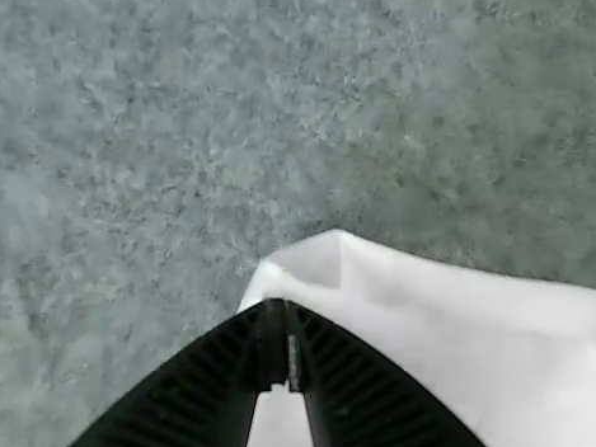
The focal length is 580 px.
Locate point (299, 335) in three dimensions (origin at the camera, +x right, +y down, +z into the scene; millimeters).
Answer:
(0, 22, 115)

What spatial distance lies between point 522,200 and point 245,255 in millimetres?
76

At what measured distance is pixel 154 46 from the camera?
13.9 centimetres

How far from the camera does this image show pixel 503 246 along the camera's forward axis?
15.8cm

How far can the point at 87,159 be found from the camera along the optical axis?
0.14 m

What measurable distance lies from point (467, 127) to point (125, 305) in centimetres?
10.0

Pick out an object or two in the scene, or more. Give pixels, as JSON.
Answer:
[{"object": "white shirt", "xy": [528, 393]}]

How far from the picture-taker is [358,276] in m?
0.15

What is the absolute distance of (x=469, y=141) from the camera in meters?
0.15

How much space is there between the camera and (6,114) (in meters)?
0.14

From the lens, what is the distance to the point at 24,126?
0.14 metres

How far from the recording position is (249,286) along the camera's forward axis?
0.499 ft

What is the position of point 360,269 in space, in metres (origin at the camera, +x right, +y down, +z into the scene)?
(0.016, 0.012, 0.149)

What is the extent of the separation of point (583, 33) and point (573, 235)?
0.05m

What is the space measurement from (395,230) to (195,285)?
0.180ft
